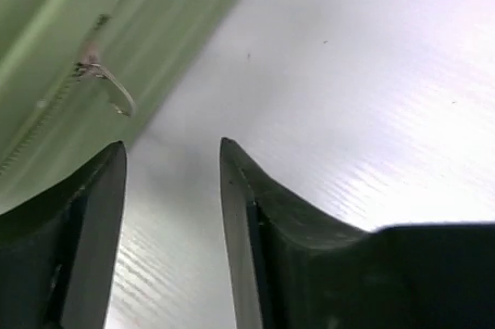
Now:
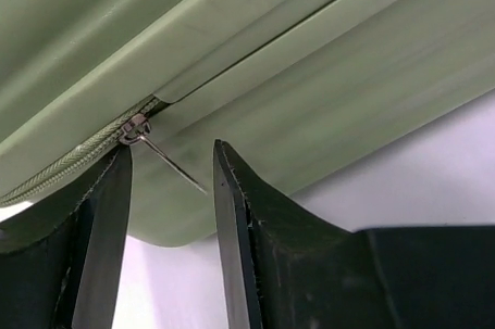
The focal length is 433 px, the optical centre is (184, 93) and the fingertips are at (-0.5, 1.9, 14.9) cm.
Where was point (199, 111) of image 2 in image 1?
[132, 11]
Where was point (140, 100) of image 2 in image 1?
[93, 23]
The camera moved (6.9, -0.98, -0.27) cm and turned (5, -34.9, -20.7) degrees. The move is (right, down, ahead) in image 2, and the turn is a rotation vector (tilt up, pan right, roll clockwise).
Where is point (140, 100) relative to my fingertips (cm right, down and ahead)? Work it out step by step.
Same point in image 1: (93, 23)
Lens distortion: small
With the camera's turn undone = (93, 23) rotated by (-5, 34.9, 20.7) degrees = (389, 79)
Parallax in x = 389 − 140 = 249 px
Pixels from centre = 389 − 184 = 205 px
Depth = (focal length × move right − pixels from centre × move ahead) ÷ parallax = (433 × 6.9 − 205 × (-0.27)) ÷ 249 = (2987.7 − (-55.35)) ÷ 249 = 3043.05 ÷ 249 = 12.2 cm
Right of the camera = (x − centre x) × depth ÷ focal length = (140 − 184) × 12.2 ÷ 433 = -1.2 cm
Down from the camera = (y − centre y) × depth ÷ focal length = (100 − 93) × 12.2 ÷ 433 = 0.2 cm
From the fingertips = (right, down, depth) − fingertips = (-1.2, 0.2, 12.2) − (-0.5, 1.9, 14.9) = (-0.7, -1.7, -2.7) cm
Between the fingers? no
